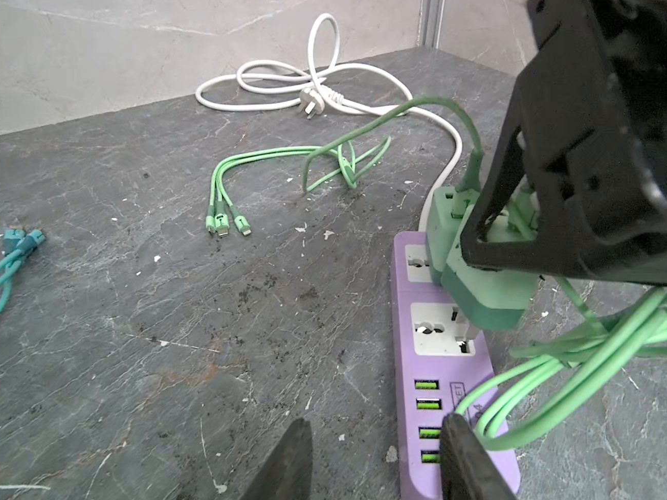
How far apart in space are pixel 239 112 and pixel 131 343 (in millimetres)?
327

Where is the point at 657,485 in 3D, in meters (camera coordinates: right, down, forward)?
(0.165, 0.113, 0.156)

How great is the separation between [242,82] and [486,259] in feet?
1.629

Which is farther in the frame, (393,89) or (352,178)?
(393,89)

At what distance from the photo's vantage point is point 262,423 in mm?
194

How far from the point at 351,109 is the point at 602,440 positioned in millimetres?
412

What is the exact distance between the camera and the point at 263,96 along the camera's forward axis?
1.678 ft

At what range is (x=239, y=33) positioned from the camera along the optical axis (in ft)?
1.777

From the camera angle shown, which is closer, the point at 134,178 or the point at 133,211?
the point at 133,211

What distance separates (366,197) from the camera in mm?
335

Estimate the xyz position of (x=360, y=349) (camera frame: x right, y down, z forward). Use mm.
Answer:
(19, 60, 222)

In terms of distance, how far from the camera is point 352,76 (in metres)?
0.567

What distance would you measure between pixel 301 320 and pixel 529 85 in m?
0.194

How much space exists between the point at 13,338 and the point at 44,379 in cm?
4.4

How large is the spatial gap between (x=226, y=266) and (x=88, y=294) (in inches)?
3.58

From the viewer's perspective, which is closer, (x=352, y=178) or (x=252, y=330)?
(x=252, y=330)

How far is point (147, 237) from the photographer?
0.305 meters

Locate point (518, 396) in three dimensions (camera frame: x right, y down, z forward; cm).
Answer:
(8.3, 6.1, 14.4)

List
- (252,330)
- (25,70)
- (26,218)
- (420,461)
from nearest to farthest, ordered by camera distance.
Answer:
1. (420,461)
2. (252,330)
3. (26,218)
4. (25,70)

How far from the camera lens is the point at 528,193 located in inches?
5.11

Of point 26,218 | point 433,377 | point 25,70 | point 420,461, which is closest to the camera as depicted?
point 420,461

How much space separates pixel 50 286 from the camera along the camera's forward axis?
272mm

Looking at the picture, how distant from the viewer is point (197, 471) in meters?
0.182
